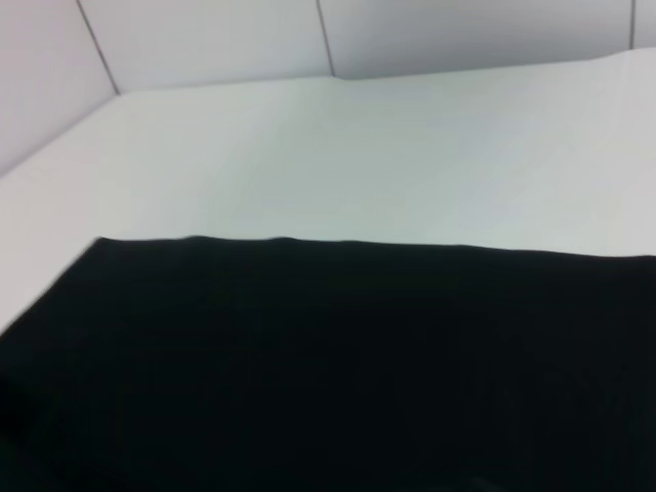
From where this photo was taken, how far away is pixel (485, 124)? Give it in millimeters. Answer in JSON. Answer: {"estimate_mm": 672}
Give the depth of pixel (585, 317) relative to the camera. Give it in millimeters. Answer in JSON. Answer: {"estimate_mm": 416}
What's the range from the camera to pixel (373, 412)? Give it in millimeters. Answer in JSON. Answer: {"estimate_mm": 390}
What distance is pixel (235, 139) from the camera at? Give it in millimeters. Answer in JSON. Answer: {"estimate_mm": 794}
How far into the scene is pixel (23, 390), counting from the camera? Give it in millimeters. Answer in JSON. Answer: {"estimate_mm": 485}
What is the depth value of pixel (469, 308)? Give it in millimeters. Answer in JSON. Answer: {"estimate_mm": 448}
